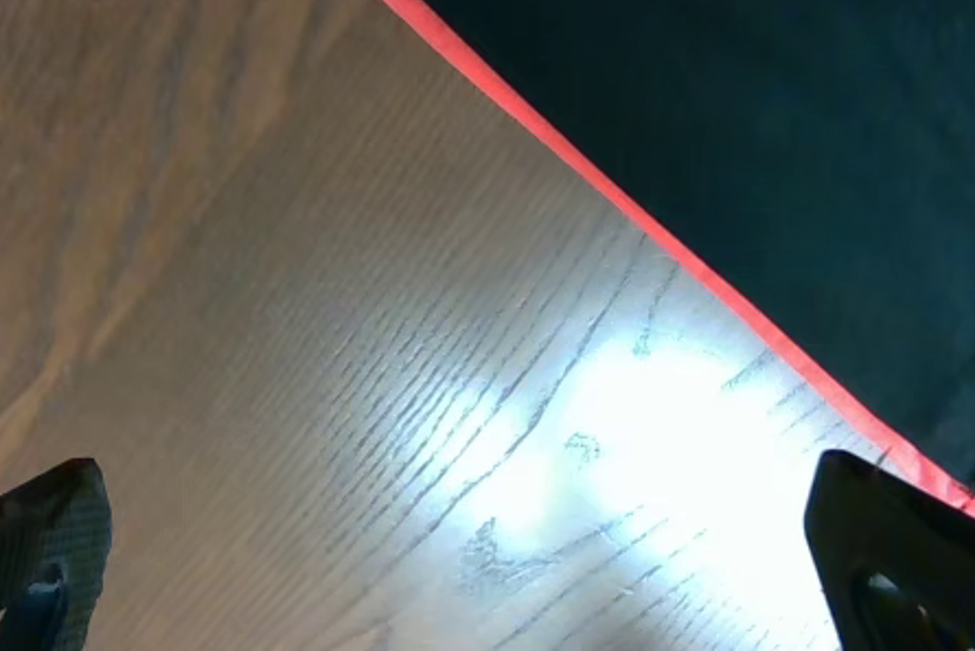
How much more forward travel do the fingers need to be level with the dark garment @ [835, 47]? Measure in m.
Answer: 0.199 m from the fingertips.
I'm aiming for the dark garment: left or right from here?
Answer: Right!
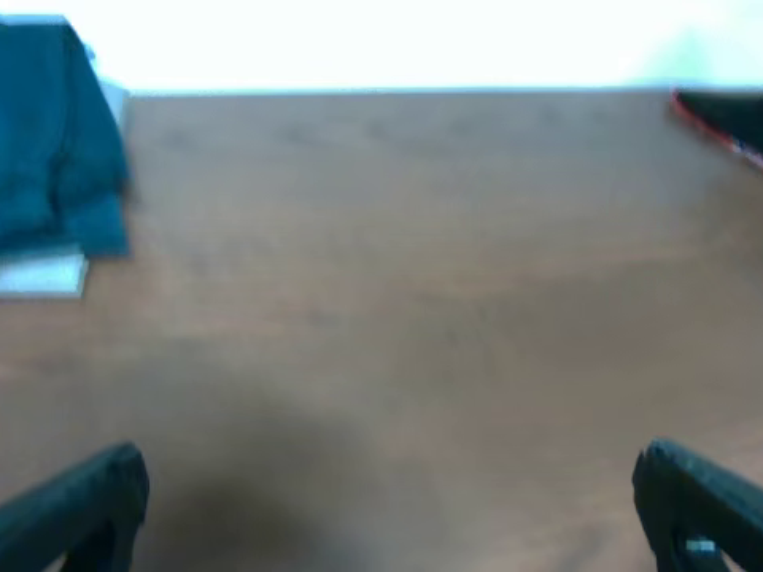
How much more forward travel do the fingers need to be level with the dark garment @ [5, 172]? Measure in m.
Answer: 0.236 m from the fingertips.
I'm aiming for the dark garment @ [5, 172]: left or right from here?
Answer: Left!
